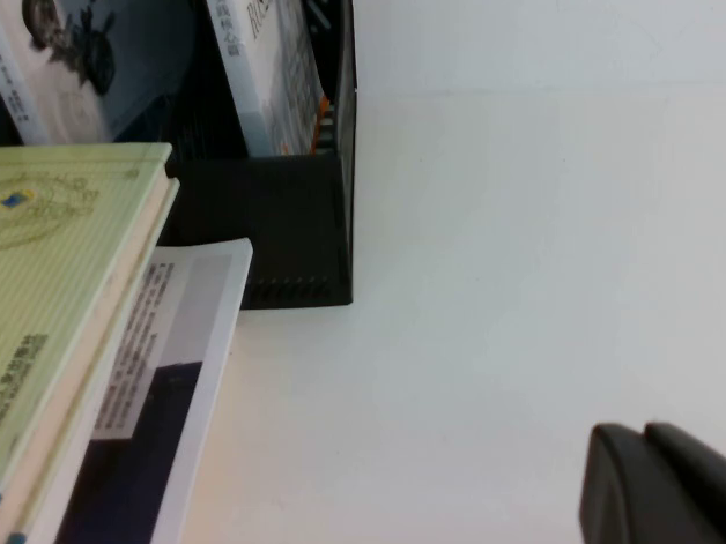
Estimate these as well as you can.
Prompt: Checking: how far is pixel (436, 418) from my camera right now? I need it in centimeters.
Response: 30.4

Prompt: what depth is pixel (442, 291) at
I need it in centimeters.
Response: 37.2

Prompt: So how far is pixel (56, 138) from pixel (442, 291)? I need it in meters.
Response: 0.212

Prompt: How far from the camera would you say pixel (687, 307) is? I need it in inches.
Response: 13.9

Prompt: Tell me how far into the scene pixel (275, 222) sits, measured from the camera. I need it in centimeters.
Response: 32.7

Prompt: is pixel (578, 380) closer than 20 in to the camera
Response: Yes

